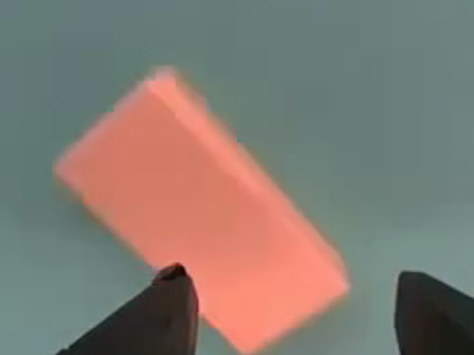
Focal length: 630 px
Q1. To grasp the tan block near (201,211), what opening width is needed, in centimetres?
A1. 3.3cm

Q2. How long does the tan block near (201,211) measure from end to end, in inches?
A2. About 2.5in.

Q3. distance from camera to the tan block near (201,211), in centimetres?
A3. Estimated at 13.8cm.

